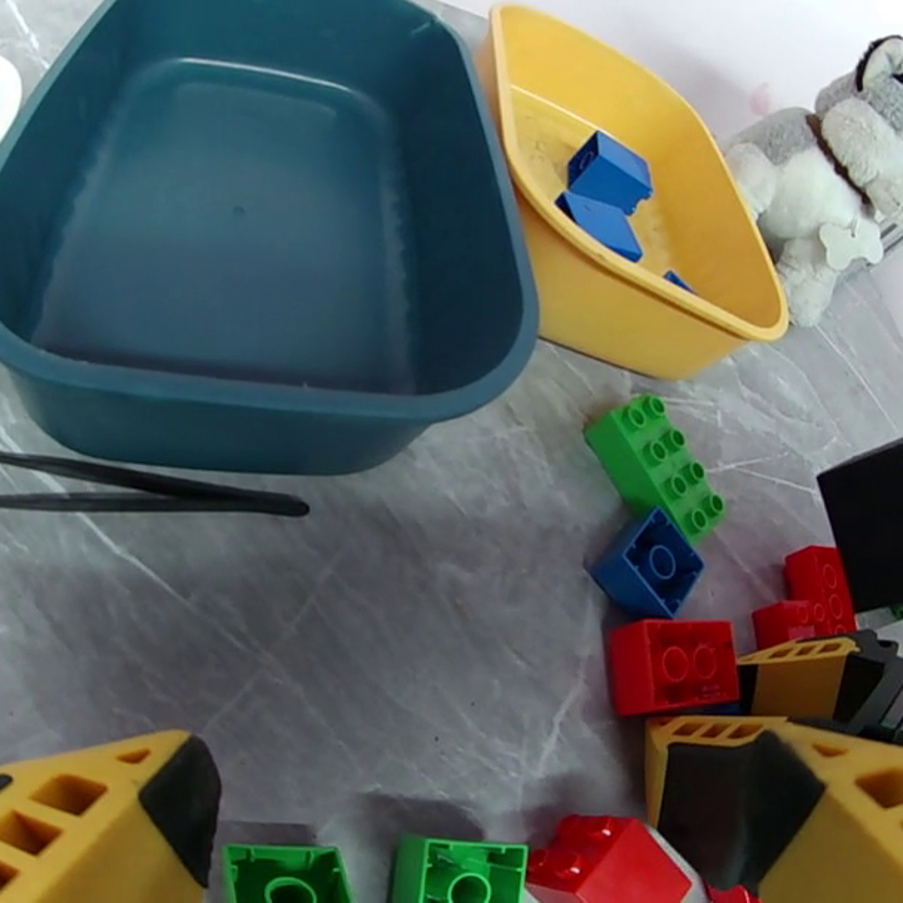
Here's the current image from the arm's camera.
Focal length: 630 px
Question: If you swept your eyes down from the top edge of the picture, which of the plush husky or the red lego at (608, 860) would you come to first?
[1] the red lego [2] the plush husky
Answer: 2

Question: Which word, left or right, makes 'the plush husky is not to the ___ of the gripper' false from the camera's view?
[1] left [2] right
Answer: 2

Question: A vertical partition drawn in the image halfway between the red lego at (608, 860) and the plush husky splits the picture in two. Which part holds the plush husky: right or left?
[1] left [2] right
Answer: 2

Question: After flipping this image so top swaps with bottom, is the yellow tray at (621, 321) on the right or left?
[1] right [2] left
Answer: 1

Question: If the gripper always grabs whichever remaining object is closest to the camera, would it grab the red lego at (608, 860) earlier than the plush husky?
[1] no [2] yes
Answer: 2

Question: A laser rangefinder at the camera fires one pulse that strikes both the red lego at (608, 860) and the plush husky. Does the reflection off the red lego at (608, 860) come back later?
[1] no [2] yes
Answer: 1

